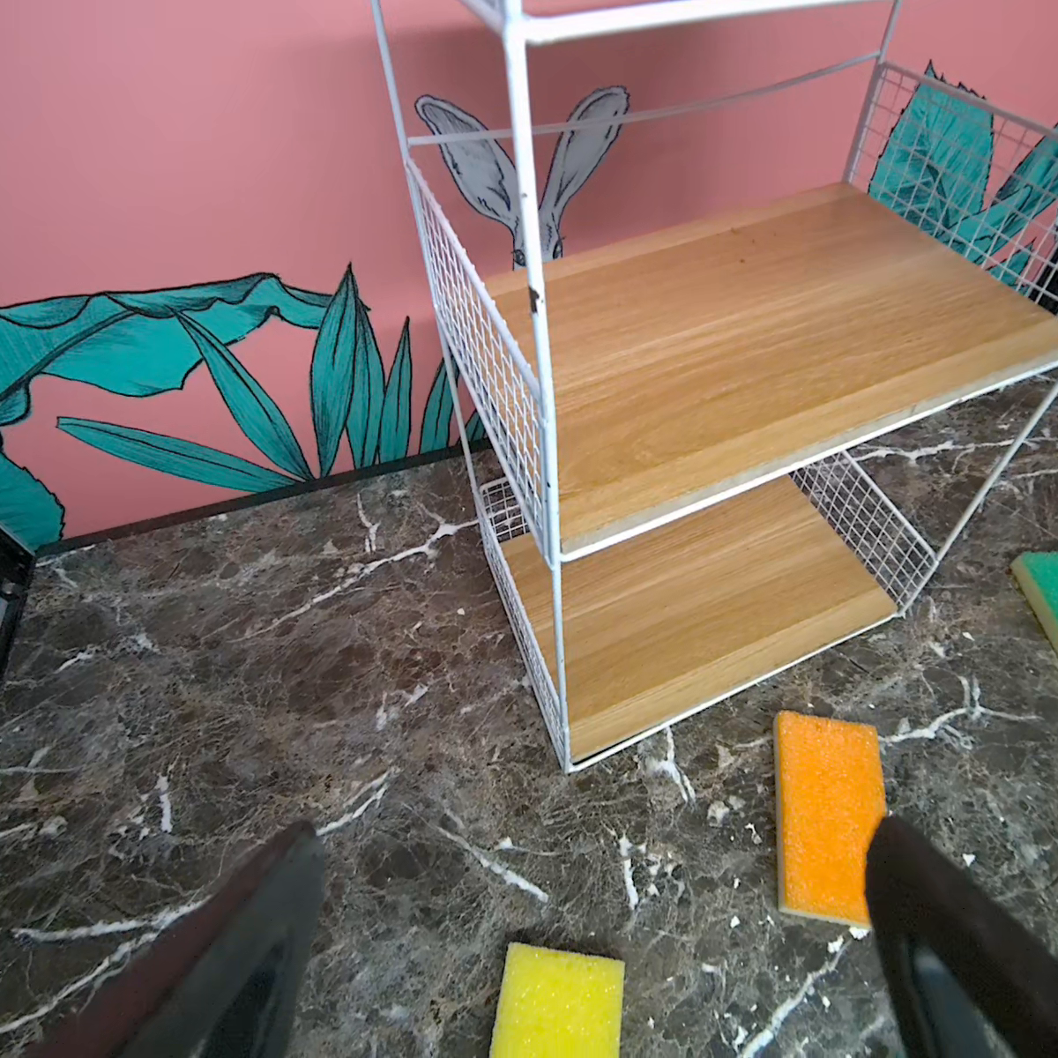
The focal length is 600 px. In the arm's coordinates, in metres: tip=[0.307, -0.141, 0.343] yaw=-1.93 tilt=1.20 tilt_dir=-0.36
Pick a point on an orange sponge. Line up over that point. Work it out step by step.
Orange sponge: pixel (832, 802)
Where the gripper would land: (583, 1015)
Error right in the picture ≈ 0.166 m
Error up in the picture ≈ 0.101 m
Picture right, in the arm's axes = (cos(yaw), sin(yaw)) = (cos(-1.93), sin(-1.93)) = (-0.352, -0.936)
Picture up, in the arm's axes = (-sin(yaw), cos(yaw)) = (0.936, -0.352)
Move = error right * picture right + error up * picture up = 0.166 * (-0.352, -0.936) + 0.101 * (0.936, -0.352) = (0.036, -0.191) m
New position = tip + move = (0.307, -0.141) + (0.036, -0.191) = (0.343, -0.332) m
Distance to move = sqrt(0.036^2 + (-0.191)^2) = 0.194 m
Lined up to begin with (within 0.02 m)? 0.194 >= 0.02, so no
